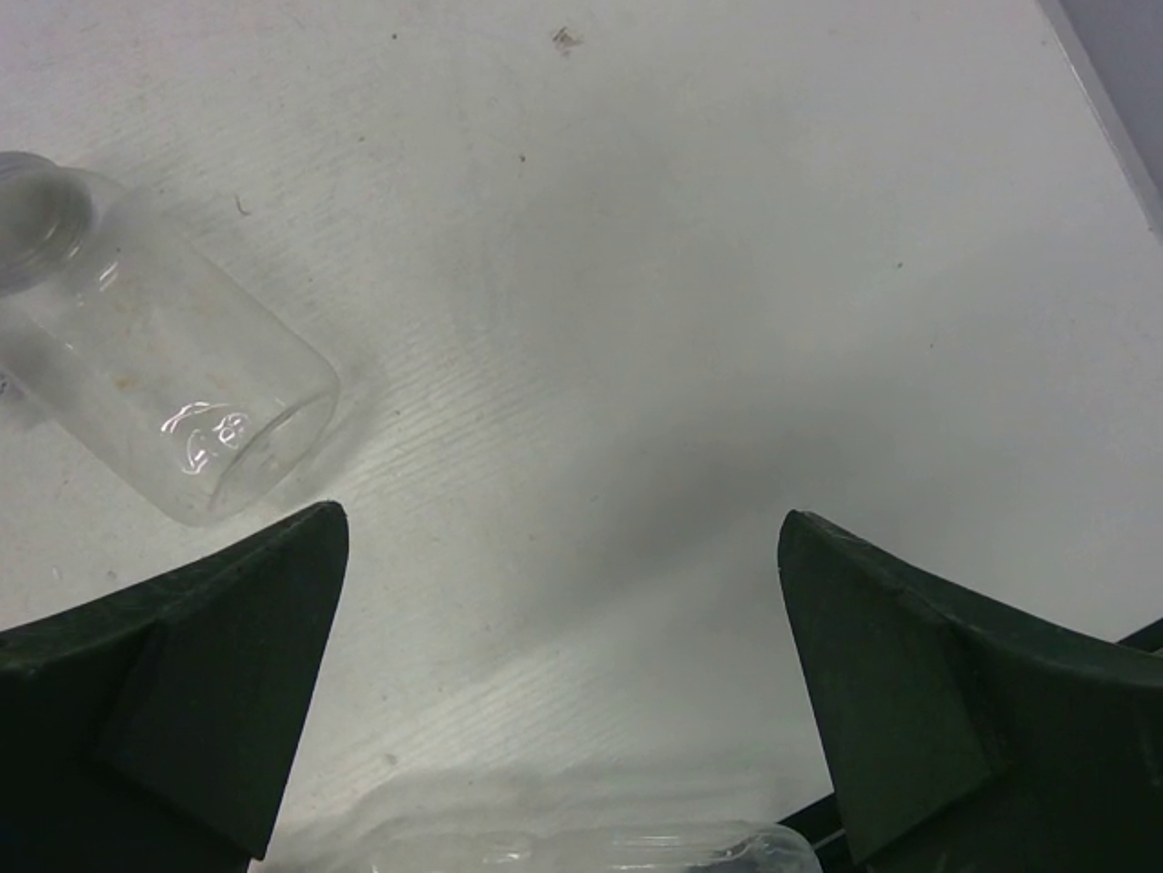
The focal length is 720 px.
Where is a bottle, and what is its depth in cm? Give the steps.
Location: (131, 337)
Endpoints: (57, 417), (195, 253)
Apparent size = √((195 - 57)² + (417 - 253)²) = 214 px
True size ≈ 8.2 cm
Depth = focal length × true size / apparent size = 720 × 8.2 / 214 = 27.6 cm
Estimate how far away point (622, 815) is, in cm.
27.6
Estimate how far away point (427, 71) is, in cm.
27.8
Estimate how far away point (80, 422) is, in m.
0.268
